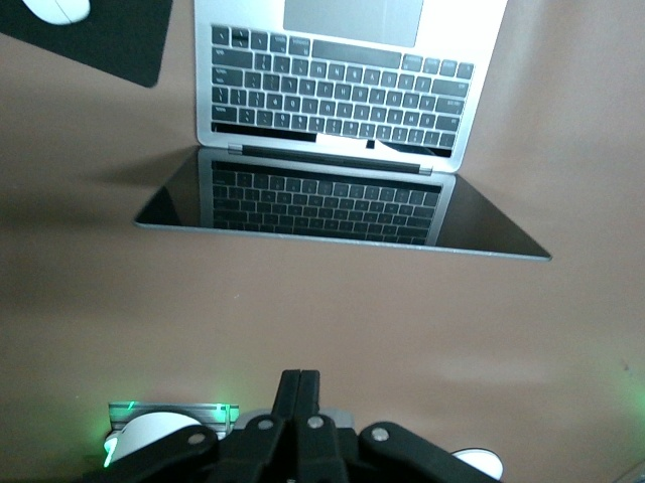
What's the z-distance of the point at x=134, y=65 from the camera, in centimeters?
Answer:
38.8
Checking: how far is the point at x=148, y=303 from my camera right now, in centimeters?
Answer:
51.5
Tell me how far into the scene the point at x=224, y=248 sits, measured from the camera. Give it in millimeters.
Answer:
488
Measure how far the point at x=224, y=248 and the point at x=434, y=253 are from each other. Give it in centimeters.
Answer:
27.3
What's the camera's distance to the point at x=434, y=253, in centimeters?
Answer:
51.7
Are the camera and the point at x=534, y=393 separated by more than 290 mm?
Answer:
Yes
